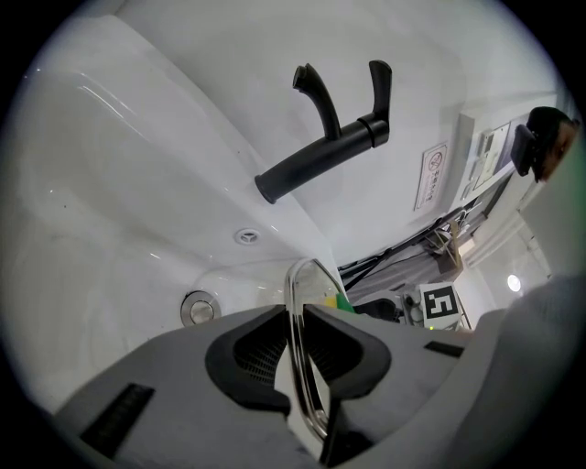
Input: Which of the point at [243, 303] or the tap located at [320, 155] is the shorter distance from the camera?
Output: the tap located at [320, 155]
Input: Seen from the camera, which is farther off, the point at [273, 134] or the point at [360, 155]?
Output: the point at [360, 155]
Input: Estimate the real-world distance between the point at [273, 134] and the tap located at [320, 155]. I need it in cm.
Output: 10.3 centimeters
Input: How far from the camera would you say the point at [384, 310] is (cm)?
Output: 23.4 centimeters
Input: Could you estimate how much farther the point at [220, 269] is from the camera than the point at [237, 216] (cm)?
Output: 5.0 centimeters
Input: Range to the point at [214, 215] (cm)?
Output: 12.1 centimeters
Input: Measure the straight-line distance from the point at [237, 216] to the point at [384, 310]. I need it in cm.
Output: 31.5 centimeters
